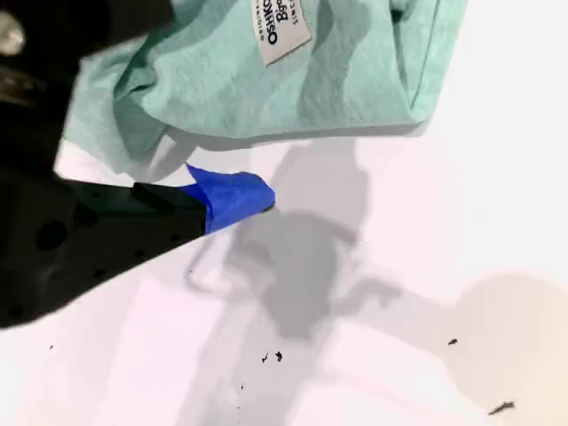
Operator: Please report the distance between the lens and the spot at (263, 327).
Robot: 14.7 cm
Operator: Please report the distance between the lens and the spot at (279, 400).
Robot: 14.4 cm
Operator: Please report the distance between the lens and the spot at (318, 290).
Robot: 12.9 cm
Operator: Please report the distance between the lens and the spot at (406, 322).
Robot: 11.1 cm
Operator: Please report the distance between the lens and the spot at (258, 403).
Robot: 15.2 cm
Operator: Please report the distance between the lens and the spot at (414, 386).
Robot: 11.1 cm
